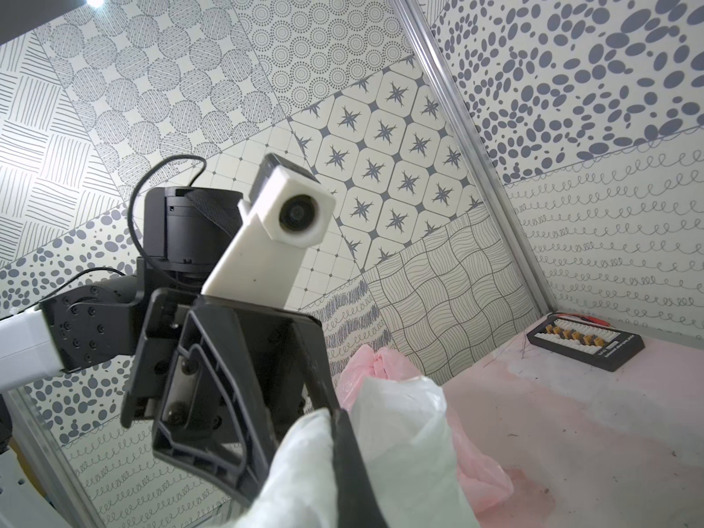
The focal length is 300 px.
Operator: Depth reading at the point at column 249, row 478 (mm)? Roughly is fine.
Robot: 94
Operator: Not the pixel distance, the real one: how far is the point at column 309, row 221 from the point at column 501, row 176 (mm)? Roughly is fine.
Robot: 609
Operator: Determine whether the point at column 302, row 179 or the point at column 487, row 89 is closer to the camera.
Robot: point at column 302, row 179
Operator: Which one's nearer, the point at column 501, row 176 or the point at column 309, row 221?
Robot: point at column 309, row 221
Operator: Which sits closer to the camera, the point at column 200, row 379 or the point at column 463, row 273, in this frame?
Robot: point at column 200, row 379
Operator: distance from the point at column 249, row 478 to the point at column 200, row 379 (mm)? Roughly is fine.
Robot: 50
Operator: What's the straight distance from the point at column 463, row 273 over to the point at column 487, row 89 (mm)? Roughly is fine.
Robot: 337
